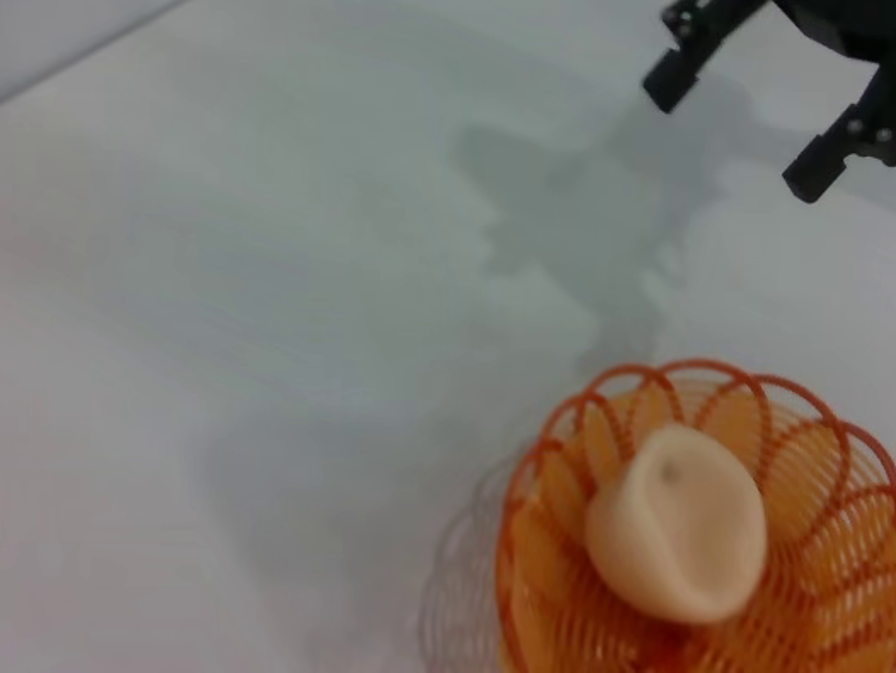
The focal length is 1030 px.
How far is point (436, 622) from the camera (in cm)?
34.4
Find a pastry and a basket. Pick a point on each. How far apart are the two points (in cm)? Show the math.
Pastry: pixel (677, 525), depth ≈ 33.9 cm
Basket: pixel (878, 503), depth ≈ 36.2 cm
Gap across the image ≈ 7.5 cm
Depth gap = 36.2 - 33.9 = 2.3 cm
Total distance = sqrt(gap across the image^2 + depth gap^2) = sqrt(7.5^2 + 2.3^2) = 7.8 cm
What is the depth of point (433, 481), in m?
0.39
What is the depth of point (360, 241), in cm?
48.3
